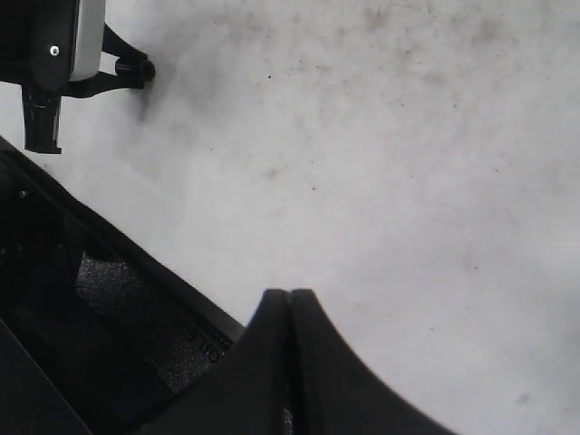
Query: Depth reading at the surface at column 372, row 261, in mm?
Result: approximately 306 mm
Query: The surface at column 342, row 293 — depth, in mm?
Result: approximately 316 mm
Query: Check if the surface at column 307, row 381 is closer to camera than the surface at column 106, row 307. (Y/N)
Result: Y
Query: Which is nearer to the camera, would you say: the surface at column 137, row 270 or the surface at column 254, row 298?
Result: the surface at column 254, row 298
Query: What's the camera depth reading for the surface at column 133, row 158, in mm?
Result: approximately 416 mm
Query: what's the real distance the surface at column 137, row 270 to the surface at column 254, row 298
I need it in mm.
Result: approximately 123 mm
